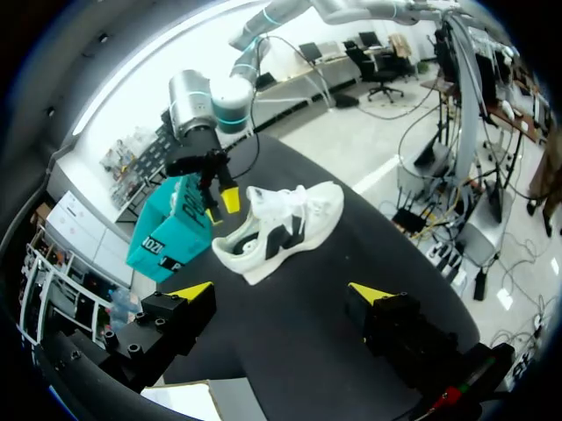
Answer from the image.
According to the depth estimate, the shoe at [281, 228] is 0.33 meters from the camera.
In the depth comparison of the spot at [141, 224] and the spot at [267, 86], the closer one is the spot at [141, 224].
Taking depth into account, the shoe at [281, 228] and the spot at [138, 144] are 3.13 meters apart.
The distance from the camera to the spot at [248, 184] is 0.65 meters.
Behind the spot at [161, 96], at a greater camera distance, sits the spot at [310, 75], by 0.61 meters.
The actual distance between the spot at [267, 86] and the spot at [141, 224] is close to 2.66 meters.
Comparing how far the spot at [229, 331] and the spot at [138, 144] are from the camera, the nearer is the spot at [229, 331].
